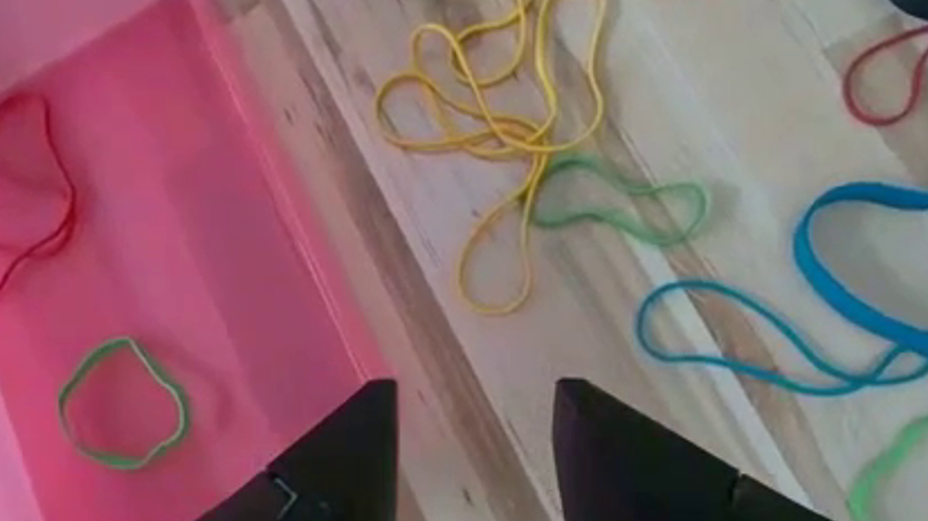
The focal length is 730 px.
Operator: How far is the translucent pink bin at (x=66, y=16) laterally from where the fingertips are?
Robot: Left: 7.0 inches
Operator: What forward advance puts the fingertips level with the translucent pink bin?
Robot: ~10.5 inches
